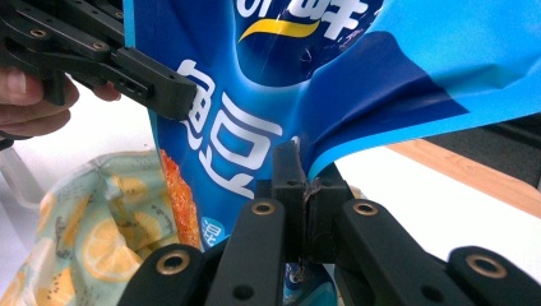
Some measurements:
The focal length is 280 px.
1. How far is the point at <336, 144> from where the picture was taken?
approx. 8.9 cm
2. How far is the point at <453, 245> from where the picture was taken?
approx. 27.3 cm
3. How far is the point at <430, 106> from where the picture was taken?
approx. 7.8 cm
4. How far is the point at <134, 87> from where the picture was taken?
approx. 13.7 cm
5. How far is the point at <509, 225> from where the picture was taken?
approx. 29.0 cm
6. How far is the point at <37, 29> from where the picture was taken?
approx. 12.0 cm
